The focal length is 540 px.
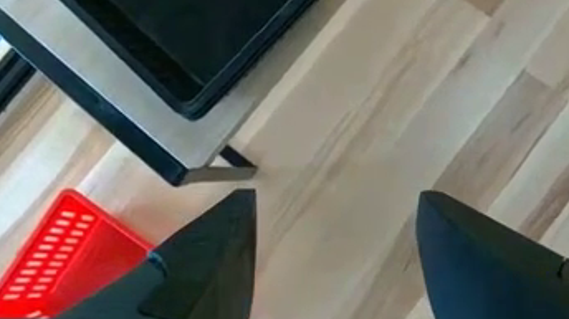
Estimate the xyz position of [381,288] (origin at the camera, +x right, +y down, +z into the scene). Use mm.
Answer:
(74, 98, 415)

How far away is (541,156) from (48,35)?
1.175ft

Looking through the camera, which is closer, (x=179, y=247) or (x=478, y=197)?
(x=179, y=247)

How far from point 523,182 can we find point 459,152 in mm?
54

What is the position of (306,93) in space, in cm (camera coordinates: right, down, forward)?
(1.8, -5.4, 43.5)

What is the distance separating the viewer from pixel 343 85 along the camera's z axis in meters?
0.433

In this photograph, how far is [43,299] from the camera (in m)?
0.433

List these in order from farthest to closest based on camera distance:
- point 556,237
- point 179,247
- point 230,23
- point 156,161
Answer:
point 556,237 → point 230,23 → point 156,161 → point 179,247

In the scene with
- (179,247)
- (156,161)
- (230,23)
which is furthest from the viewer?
(230,23)

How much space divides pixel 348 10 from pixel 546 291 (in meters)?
0.399

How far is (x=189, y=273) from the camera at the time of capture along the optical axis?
7.1cm

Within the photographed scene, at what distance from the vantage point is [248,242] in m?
0.091

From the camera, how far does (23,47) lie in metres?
0.265

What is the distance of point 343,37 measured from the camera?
1.435 feet

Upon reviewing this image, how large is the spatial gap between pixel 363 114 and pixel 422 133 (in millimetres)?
49

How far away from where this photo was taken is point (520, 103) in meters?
0.419

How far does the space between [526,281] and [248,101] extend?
0.759 feet

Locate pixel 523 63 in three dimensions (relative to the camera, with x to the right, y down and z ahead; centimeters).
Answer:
(19.3, -7.7, 42.2)

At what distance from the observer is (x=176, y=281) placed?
0.069m

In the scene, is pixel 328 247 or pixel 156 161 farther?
pixel 328 247

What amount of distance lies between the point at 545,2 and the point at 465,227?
16.10 inches

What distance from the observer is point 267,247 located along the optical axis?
16.75 inches

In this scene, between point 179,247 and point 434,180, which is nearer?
point 179,247
